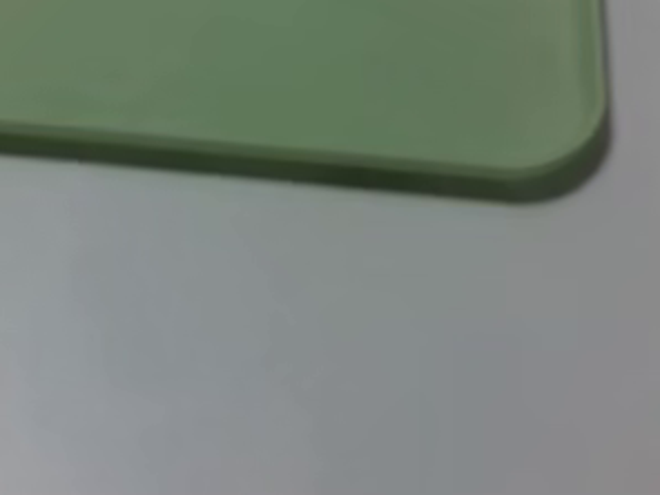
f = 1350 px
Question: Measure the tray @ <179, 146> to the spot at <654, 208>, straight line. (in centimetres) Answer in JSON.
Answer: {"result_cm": 14.7}

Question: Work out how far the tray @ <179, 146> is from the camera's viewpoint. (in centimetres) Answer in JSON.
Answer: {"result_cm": 41.8}

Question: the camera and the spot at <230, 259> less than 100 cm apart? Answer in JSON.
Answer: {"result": true}

